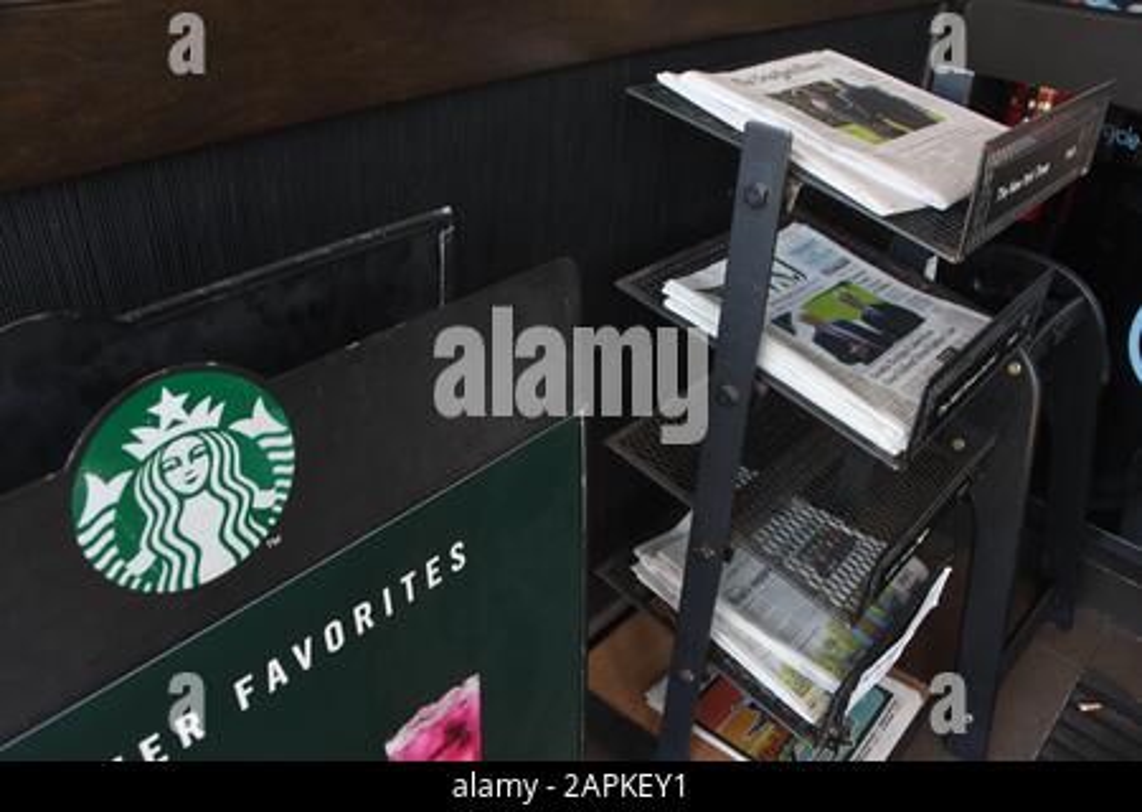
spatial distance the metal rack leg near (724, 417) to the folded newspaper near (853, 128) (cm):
30
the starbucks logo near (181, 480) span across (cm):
17
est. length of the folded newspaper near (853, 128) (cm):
31
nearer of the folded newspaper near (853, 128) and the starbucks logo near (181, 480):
starbucks logo
